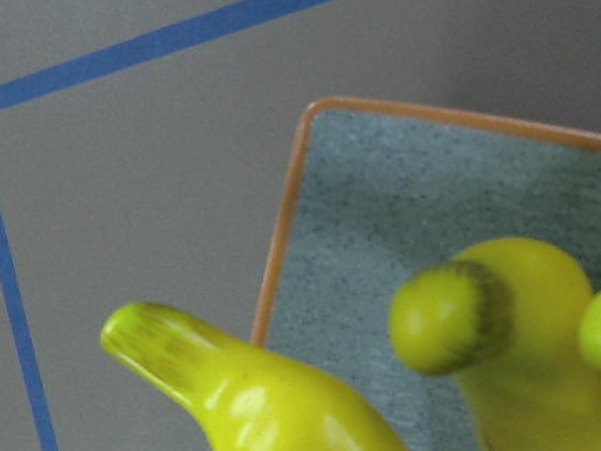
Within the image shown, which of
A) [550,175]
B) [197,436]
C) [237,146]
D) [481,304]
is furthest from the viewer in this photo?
[197,436]

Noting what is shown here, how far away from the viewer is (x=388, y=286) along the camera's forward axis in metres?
0.176

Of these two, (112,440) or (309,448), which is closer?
(309,448)

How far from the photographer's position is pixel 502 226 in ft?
0.529

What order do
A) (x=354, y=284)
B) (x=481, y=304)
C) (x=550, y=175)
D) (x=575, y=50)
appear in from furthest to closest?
(x=575, y=50) > (x=354, y=284) > (x=550, y=175) > (x=481, y=304)

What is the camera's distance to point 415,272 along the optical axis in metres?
0.173

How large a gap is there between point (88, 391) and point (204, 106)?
13.9 centimetres

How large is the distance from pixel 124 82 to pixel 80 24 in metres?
0.031

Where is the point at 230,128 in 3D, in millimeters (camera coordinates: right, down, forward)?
(-26, -37, 245)

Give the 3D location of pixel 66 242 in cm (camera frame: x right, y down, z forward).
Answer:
(-10.2, 0.7, 28.3)

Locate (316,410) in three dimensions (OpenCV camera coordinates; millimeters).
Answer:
(3, 34, 116)

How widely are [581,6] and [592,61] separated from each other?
0.017 meters

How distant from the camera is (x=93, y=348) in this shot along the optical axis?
0.932 ft

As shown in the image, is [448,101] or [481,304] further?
[448,101]

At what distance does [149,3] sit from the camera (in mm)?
252

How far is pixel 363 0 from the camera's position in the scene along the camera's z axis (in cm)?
22.0

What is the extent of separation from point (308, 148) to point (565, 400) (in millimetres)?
86

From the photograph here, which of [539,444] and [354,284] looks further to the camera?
[354,284]

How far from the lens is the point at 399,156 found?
0.160 metres

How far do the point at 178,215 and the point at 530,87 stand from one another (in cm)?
14.0

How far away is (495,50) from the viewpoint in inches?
8.09

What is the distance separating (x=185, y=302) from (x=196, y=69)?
0.304ft

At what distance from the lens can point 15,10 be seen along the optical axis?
10.91 inches
